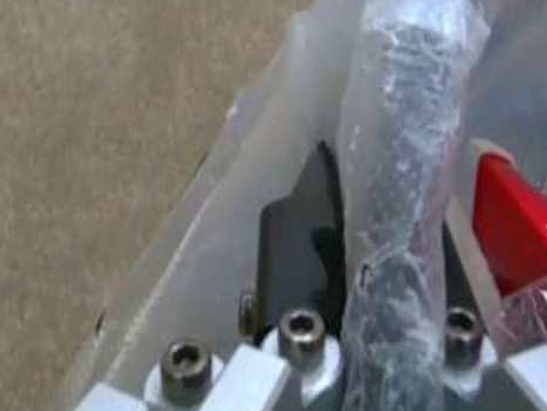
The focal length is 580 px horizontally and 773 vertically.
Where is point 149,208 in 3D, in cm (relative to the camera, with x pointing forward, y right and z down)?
(51.5, -10.8, 0.1)

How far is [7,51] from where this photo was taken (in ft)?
1.880

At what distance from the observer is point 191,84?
58.7 centimetres

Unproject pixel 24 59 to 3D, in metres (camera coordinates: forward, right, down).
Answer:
(0.571, -0.243, -0.107)

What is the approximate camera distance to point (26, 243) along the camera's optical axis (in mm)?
484

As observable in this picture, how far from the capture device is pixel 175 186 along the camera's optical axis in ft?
1.734

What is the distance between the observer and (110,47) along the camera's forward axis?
59.3cm

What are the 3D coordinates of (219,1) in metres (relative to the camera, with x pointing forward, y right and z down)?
(0.648, -0.059, -0.171)

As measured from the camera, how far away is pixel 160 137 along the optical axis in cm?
55.0

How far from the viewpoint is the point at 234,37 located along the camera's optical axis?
62.5 cm

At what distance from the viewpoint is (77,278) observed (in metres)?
0.476

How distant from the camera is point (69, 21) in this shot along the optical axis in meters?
0.602
